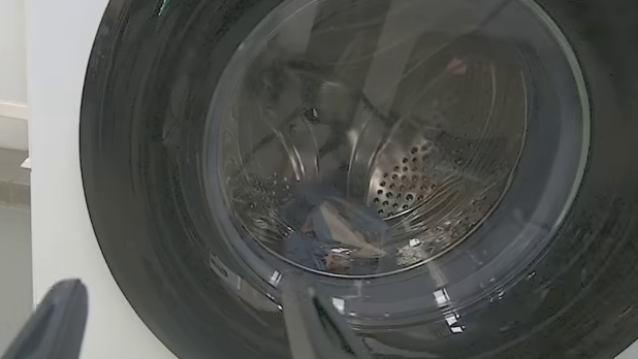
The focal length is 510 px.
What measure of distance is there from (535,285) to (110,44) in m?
0.366

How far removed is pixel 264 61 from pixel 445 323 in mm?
259

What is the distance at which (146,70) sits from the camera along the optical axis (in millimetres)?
341

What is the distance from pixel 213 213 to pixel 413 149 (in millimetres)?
170

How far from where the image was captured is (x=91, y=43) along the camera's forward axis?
35.0 cm

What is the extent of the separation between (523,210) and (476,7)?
16.8 centimetres

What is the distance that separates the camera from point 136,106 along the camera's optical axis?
34.8 centimetres

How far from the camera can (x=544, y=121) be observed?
41.0 centimetres

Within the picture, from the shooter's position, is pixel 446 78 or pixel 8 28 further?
pixel 8 28

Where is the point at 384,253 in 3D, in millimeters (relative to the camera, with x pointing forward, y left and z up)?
(465, -55, -65)

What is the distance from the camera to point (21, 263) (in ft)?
2.781

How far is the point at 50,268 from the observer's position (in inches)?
16.02

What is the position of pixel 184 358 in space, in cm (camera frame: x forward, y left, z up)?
(41.9, 11.4, -15.6)

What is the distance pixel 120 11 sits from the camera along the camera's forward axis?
317 millimetres

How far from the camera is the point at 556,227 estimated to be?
1.405 feet

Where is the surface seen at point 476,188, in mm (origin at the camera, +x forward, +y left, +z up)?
(447, -123, -8)

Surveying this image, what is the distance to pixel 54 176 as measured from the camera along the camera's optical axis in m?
0.380

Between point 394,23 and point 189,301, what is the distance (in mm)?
264

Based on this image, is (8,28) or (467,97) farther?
(8,28)

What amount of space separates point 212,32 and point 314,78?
0.306 feet
